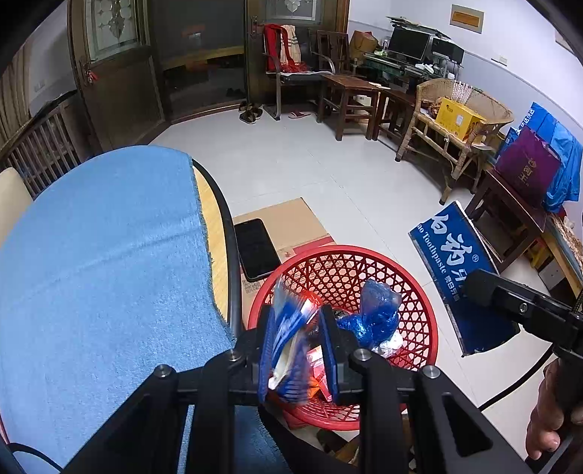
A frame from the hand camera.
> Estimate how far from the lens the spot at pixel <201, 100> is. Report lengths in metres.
2.30
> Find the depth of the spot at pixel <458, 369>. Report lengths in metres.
0.65
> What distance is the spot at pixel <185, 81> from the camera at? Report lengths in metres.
2.00
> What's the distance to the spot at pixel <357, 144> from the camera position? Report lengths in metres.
1.78
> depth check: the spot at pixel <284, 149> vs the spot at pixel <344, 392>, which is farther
spot at pixel <284, 149>
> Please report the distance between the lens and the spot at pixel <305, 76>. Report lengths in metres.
1.69
